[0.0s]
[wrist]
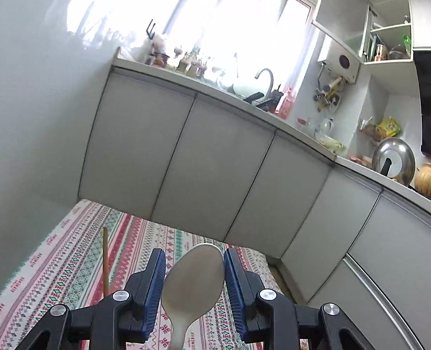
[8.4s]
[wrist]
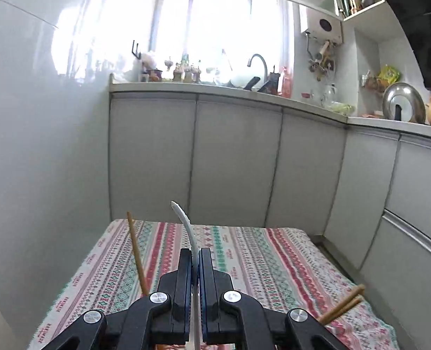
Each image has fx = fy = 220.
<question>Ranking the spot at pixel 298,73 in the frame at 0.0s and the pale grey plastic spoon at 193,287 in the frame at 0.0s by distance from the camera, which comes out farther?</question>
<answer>spot at pixel 298,73 in the frame at 0.0s</answer>
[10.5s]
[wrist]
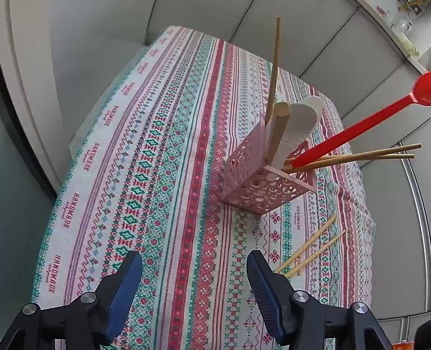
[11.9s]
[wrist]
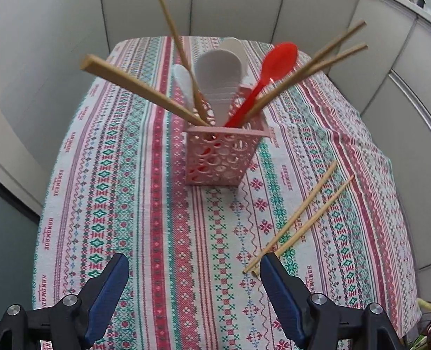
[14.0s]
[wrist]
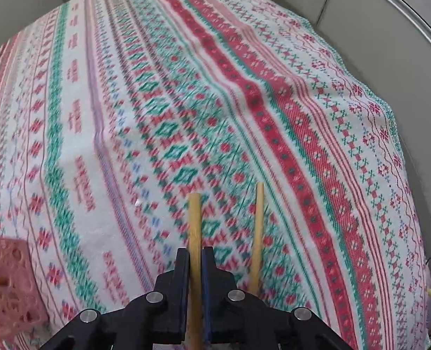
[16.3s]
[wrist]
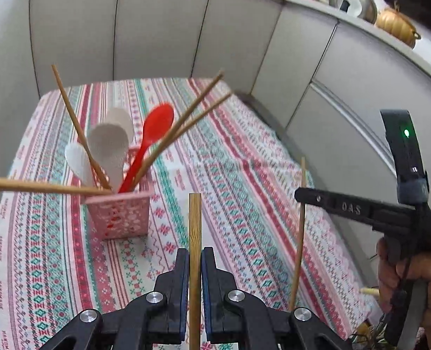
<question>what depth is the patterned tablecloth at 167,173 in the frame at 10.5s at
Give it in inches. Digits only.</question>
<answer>10.5</answer>
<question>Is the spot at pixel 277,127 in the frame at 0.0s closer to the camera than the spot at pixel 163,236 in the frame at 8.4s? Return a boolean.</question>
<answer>false</answer>
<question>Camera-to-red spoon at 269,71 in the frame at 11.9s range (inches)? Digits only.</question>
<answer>6.9</answer>
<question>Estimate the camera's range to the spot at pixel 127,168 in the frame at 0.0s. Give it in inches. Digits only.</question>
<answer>37.0</answer>
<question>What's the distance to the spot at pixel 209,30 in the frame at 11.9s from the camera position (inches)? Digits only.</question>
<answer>34.1</answer>
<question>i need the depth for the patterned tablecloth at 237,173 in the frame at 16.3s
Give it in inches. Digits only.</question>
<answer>16.1</answer>
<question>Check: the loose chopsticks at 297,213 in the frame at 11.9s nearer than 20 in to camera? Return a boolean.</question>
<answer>true</answer>
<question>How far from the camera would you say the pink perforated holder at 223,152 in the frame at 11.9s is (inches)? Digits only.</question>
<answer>8.4</answer>
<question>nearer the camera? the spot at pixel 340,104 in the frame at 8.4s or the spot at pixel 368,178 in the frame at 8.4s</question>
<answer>spot at pixel 368,178 in the frame at 8.4s</answer>
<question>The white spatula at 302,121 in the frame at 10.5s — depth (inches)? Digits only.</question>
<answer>8.4</answer>
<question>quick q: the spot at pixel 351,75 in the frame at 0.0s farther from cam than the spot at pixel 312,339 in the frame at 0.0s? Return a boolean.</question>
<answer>true</answer>
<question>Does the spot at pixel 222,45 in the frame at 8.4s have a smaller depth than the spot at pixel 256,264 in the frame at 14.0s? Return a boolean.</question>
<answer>false</answer>
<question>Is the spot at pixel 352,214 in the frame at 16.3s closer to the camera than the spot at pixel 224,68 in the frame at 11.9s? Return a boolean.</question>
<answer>true</answer>
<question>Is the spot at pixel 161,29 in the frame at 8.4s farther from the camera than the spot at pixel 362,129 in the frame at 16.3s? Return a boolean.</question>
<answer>true</answer>
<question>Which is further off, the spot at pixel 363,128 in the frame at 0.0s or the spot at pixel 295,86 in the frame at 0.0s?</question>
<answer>spot at pixel 295,86 in the frame at 0.0s</answer>
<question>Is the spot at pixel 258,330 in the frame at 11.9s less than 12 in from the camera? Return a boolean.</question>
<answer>true</answer>
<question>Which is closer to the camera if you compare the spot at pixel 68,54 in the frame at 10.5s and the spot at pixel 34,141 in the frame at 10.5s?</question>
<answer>spot at pixel 34,141 in the frame at 10.5s</answer>
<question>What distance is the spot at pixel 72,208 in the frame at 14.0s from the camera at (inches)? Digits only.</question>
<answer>4.9</answer>
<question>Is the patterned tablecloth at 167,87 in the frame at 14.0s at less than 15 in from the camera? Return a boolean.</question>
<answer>true</answer>
